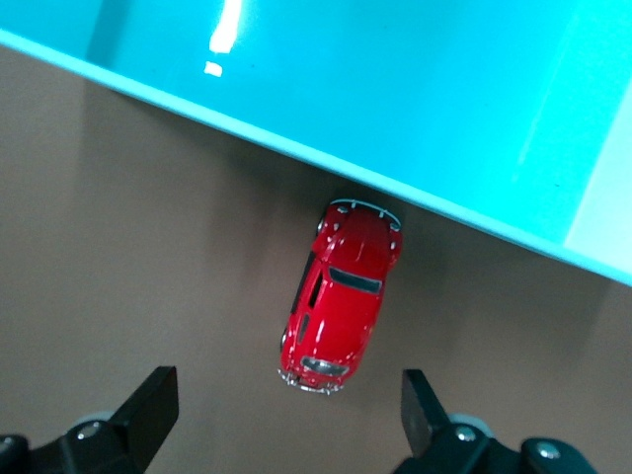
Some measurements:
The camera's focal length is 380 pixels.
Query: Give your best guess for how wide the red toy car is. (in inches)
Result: 1.9 inches
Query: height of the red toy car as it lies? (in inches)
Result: 1.2 inches
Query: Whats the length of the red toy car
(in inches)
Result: 4.6 inches
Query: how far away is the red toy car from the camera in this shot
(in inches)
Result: 8.1 inches
